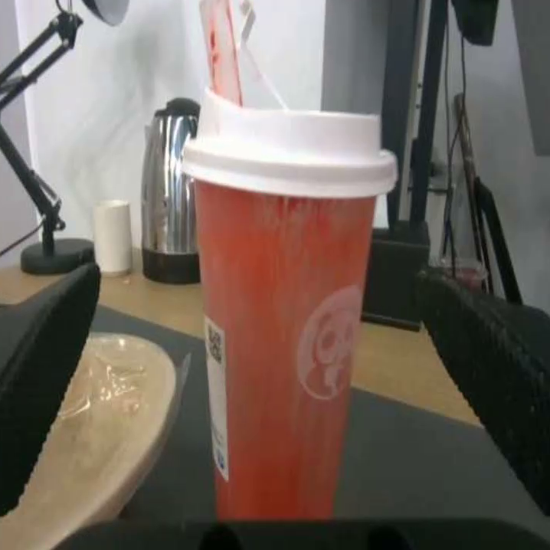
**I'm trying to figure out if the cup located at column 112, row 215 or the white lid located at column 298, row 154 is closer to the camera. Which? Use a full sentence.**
Of the cup located at column 112, row 215 and the white lid located at column 298, row 154, the shallower in depth is the white lid.

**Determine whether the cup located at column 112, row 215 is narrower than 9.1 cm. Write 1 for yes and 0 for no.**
1

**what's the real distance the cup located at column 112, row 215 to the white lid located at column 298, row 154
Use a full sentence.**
A straight line from the cup located at column 112, row 215 to the white lid located at column 298, row 154 would be 58.4 cm long.

